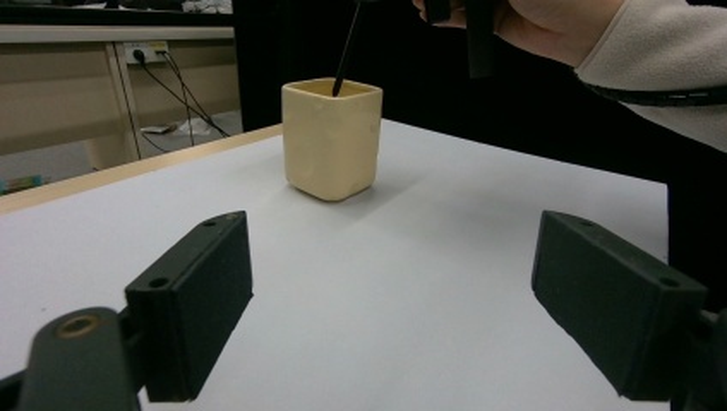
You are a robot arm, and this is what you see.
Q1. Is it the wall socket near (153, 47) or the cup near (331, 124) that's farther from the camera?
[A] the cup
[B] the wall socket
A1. B

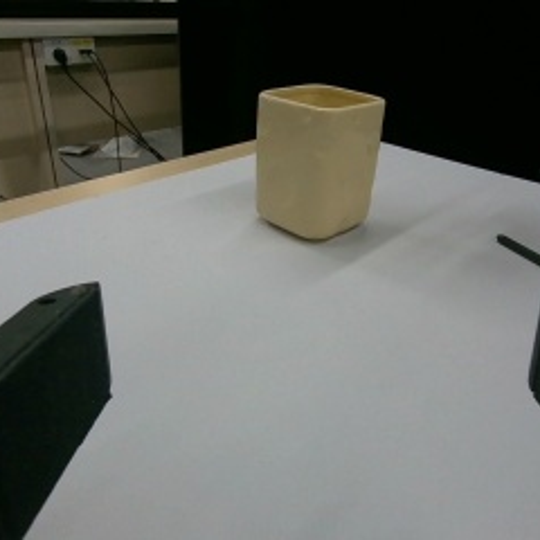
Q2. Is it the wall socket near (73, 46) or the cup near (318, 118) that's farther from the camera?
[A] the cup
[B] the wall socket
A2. B

